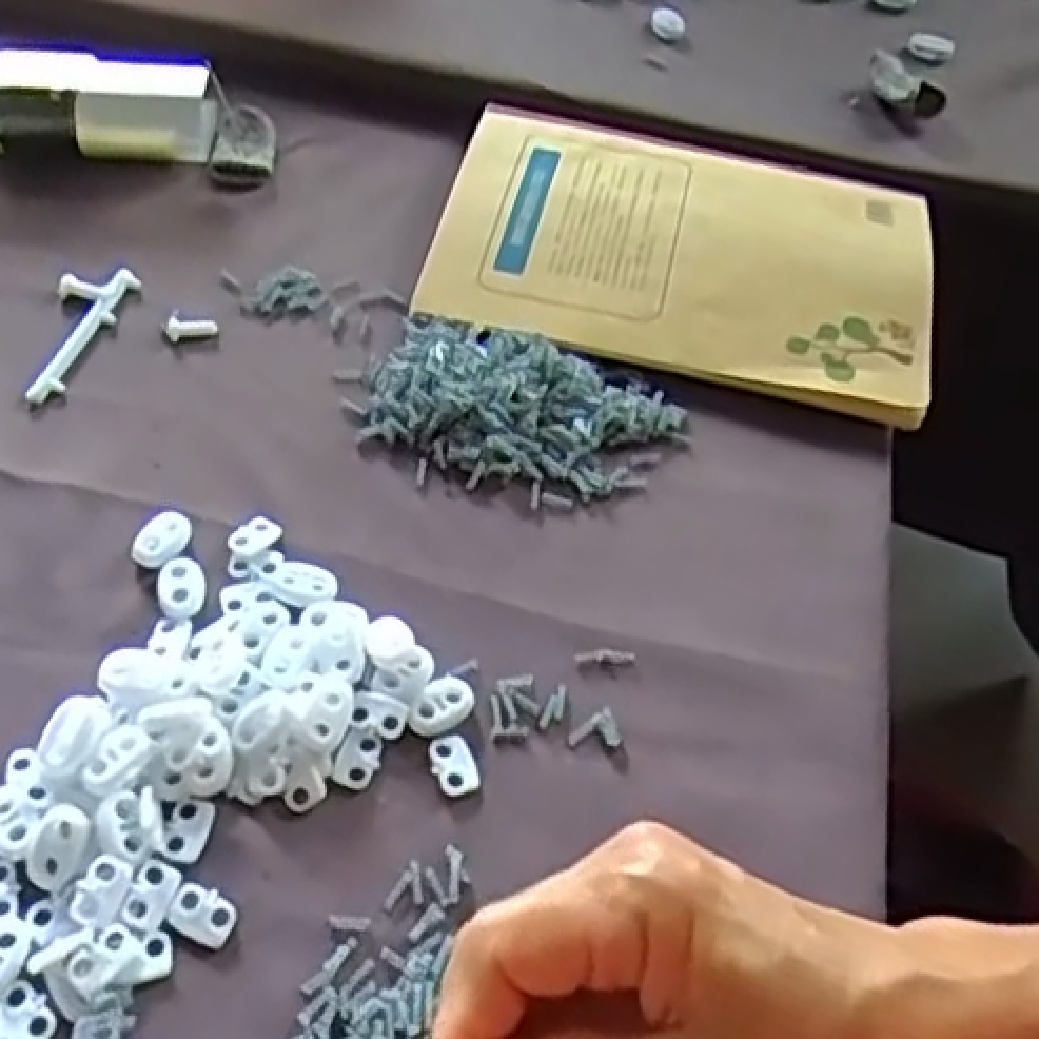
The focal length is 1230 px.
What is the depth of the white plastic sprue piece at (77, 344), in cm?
49.5
